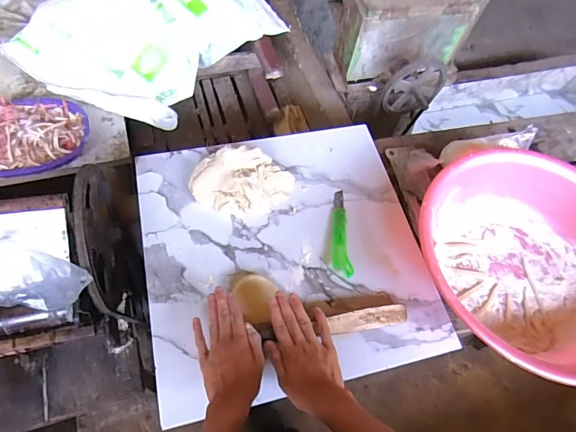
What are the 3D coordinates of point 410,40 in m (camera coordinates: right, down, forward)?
(0.352, -0.506, 1.160)

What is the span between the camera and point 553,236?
2.717 ft

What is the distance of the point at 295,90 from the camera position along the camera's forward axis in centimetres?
137.9

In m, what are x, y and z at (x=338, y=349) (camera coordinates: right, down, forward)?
(0.085, 0.223, 0.675)

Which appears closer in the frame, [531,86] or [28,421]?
[28,421]

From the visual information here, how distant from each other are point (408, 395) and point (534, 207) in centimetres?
89.8

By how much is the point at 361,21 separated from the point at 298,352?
87.2 cm

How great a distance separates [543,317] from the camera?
0.75 meters

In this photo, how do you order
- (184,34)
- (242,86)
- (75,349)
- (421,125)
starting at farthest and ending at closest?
1. (421,125)
2. (242,86)
3. (184,34)
4. (75,349)

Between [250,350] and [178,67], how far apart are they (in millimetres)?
841

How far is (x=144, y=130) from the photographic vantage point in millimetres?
1259

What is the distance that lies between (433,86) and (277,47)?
55.8cm

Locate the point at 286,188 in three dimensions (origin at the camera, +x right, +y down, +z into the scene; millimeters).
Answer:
(-2, -54, 800)

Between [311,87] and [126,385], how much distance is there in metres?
0.96

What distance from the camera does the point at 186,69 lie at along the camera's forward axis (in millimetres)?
1124

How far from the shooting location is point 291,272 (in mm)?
718

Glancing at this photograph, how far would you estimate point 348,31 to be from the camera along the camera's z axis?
1.13 meters

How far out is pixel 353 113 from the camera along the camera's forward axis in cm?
126.7

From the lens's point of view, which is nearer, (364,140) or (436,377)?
(364,140)

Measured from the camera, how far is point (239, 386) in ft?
1.82

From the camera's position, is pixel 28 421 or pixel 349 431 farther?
pixel 28 421

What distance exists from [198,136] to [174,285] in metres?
0.76

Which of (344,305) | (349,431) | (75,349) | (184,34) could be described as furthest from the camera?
(184,34)
